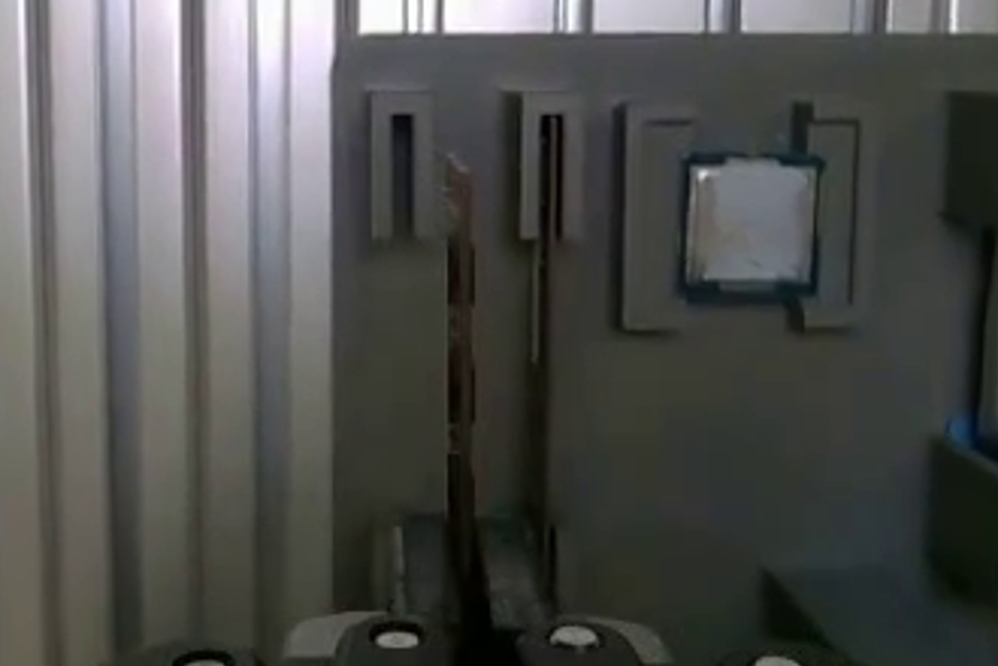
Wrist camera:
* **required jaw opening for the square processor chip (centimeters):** 3.5
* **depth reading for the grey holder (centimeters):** 31.6
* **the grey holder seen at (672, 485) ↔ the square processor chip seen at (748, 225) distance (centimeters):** 7.3
